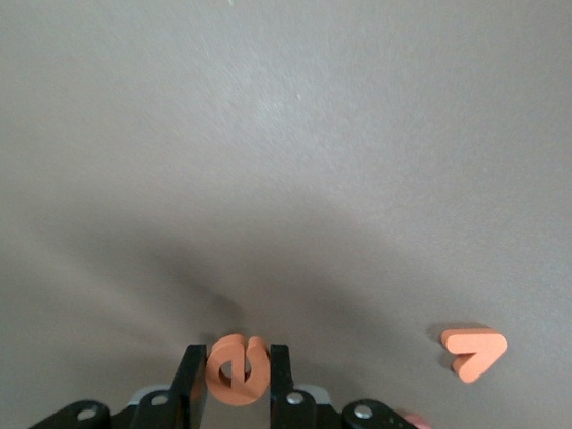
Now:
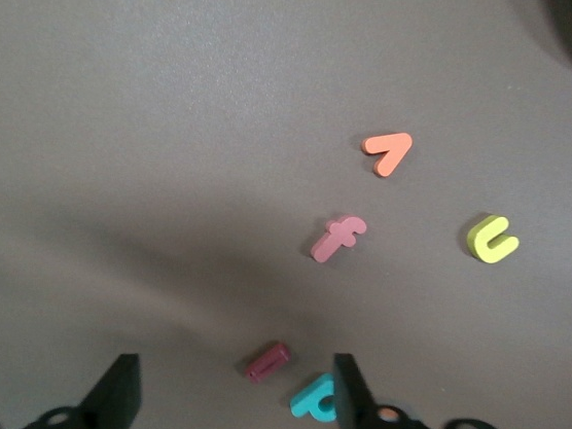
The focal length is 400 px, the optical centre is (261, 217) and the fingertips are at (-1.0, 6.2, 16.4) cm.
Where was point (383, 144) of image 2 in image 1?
[469, 344]
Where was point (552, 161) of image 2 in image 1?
out of view
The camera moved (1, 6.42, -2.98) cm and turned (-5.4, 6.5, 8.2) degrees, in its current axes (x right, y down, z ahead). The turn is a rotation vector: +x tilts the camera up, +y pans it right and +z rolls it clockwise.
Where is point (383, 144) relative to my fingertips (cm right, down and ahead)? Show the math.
In image 1: (469, 344)
Lens distortion: small
Without the rotation = (469, 344) rotated by (5.4, -6.5, -8.2) degrees = (423, 273)
Shift in y = 273 − 144 = 129 px
Pixels from centre = 273 − 217 = 56 px
Depth = (focal length × move down − pixels from centre × move ahead) ÷ shift = (400 × 6.42 − 56 × (-2.98)) ÷ 129 = (2568 − (-166.88)) ÷ 129 = 2734.88 ÷ 129 = 21.2 cm
Right of the camera = (x − centre x) × depth ÷ focal length = (383 − 261) × 21.2 ÷ 400 = 6.5 cm
Down from the camera = (y − centre y) × depth ÷ focal length = (144 − 217) × 21.2 ÷ 400 = -3.9 cm
Offset = (right, down, depth) − fingertips = (6.5, -3.9, 21.2) − (-1.0, 6.2, 16.4) = (7.5, -10.1, 4.8) cm
Between the fingers? no
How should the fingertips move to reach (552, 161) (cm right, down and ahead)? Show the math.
In image 1: out of view, so can't triangulate
Depth ≈ 22.8 cm
Right of the camera ≈ 16.8 cm
Down from the camera ≈ -3.3 cm
Offset = (right, down, depth) − fingertips = (16.8, -3.3, 22.8) − (-1.0, 6.2, 16.4) = (17.8, -9.5, 6.4) cm
Between the fingers? no
